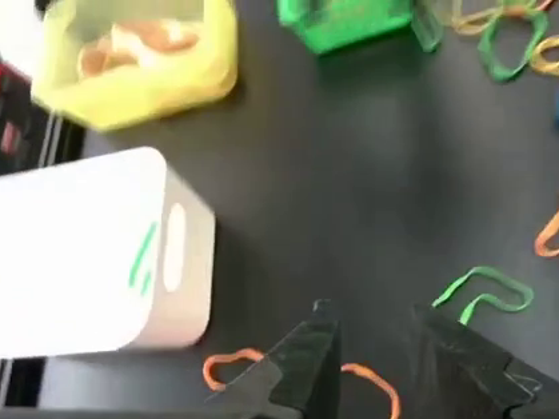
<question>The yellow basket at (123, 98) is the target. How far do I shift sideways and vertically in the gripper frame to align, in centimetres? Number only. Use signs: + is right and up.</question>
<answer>-21.1, 4.7</answer>
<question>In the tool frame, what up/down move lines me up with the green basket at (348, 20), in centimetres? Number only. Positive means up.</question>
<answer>10.9</answer>
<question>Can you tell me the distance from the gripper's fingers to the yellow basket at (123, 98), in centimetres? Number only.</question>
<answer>39.2</answer>
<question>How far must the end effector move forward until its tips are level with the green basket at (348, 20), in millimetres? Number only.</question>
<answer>310</answer>
